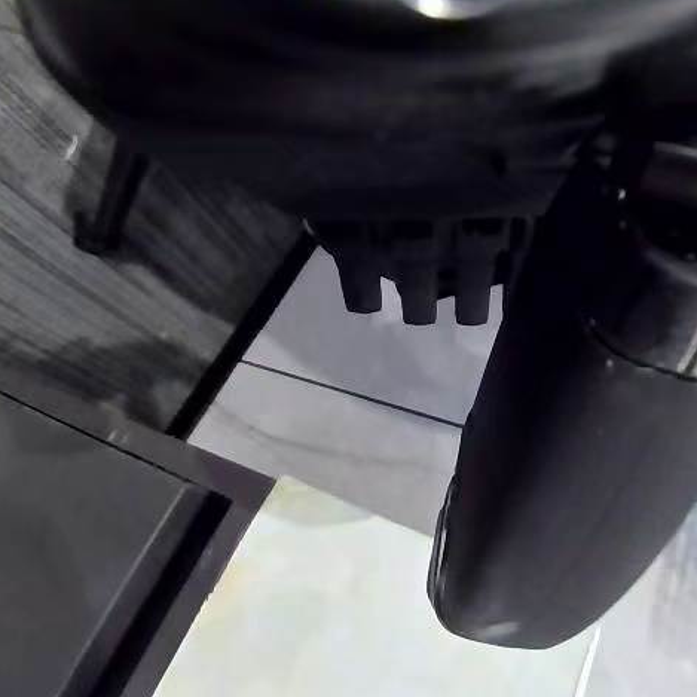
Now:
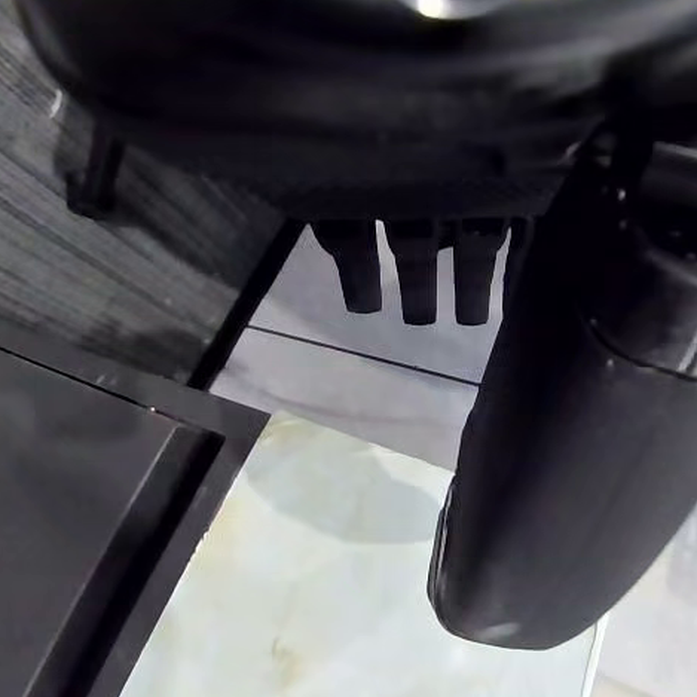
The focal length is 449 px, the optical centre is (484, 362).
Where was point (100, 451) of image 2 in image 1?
[111, 506]
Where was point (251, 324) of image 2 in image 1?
[244, 359]
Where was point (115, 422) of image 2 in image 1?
[126, 479]
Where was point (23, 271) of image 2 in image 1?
[24, 304]
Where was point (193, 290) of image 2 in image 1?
[190, 325]
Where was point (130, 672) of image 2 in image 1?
out of view
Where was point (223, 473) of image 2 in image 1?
[230, 532]
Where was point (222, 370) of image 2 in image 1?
[211, 404]
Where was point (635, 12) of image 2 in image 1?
on the gripper
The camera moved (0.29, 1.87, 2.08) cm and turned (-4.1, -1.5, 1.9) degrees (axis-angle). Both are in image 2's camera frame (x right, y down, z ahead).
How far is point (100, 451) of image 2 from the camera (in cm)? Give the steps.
Match in image 1: (111, 506)
Lens distortion: small
Without the rotation = (111, 506) rotated by (4.1, 1.5, -1.9) degrees = (142, 480)
Disparity in x = 142 - 100 = 42 px
Pixels from centre = 142 - 484 = -342 px
Depth = (focal length × move right - pixels from centre × move ahead) / disparity = (449 × 0.29 - (-342) × 2.08) / 42 = (130.21 - (-711.36)) / 42 = 841.57 / 42 = 20.0 cm
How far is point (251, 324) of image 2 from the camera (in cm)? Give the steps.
Match in image 1: (244, 359)
Lens distortion: small
Without the rotation = (244, 359) rotated by (4.1, 1.5, -1.9) degrees = (258, 335)
Disparity in y = 335 - 324 = 11 px
Pixels from centre = 335 - 362 = -27 px
Depth = (focal length × move down - pixels from centre × move ahead) / disparity = (449 × 1.87 - (-27) × 2.08) / 11 = (839.63 - (-56.16)) / 11 = 895.79 / 11 = 81.4 cm
